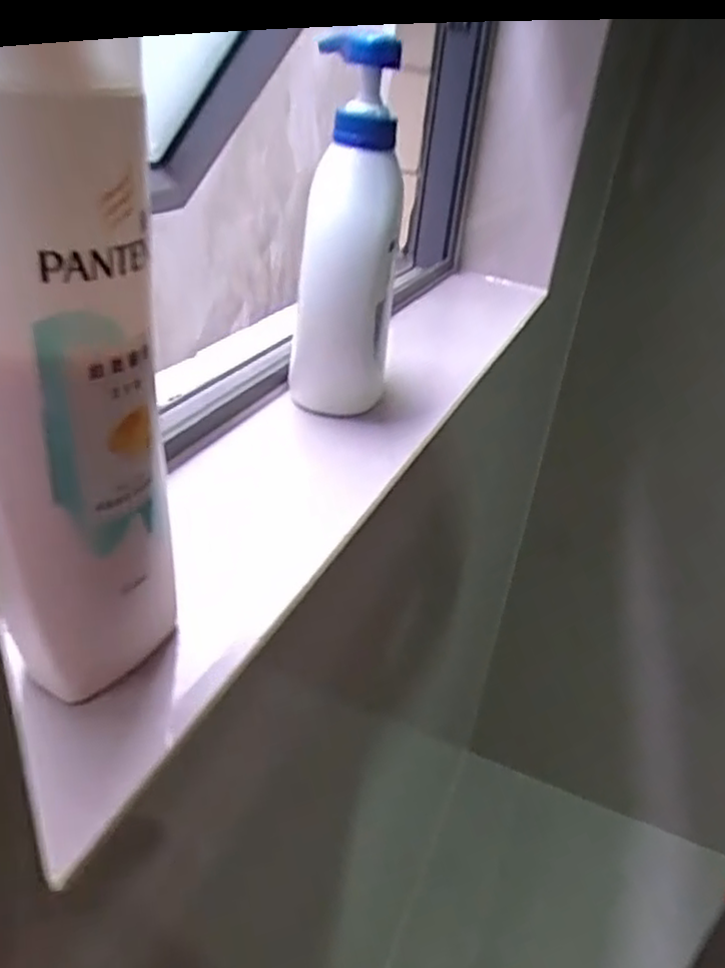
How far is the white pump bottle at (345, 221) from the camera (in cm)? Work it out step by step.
Edge pixels: (370, 26), (335, 416)
Real size ≈ 23.5 cm
Size in pixels = √((370 − 335)² + (416 − 26)²) = 392 px
Focal length ≈ 740 px
Depth = focal length × real size / size in pixels = 740 × 23.5 / 392 = 44.4 cm
